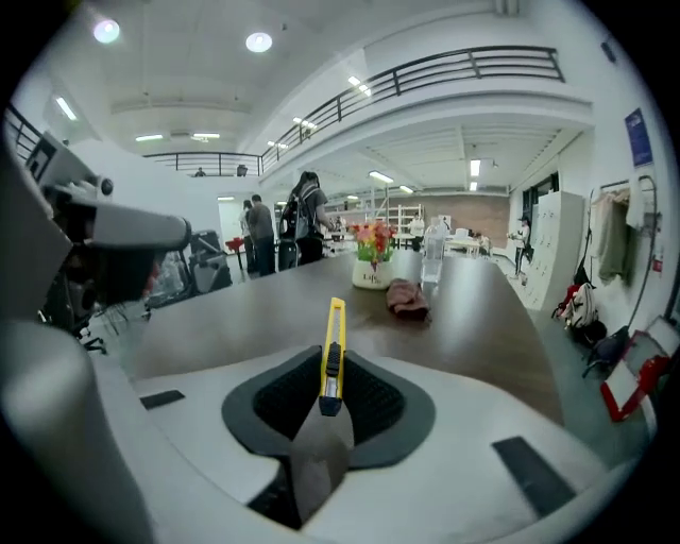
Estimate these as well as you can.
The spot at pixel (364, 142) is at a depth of 2.139 m.
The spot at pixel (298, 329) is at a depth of 0.292 m.
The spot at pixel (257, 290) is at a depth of 0.467 m.
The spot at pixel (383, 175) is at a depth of 3.453 m.
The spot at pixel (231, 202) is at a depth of 4.650 m.
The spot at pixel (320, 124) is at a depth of 2.664 m.
